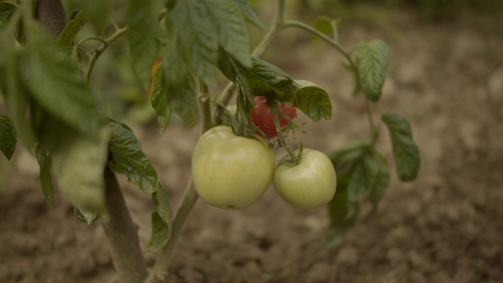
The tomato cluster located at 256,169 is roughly 0.128 m across.
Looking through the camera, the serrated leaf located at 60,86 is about 0.580 m away.
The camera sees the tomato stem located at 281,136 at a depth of 0.741 m.
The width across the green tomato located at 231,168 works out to 0.072 m.
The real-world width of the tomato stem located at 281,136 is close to 0.005 m.
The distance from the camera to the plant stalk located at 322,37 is 0.862 m.
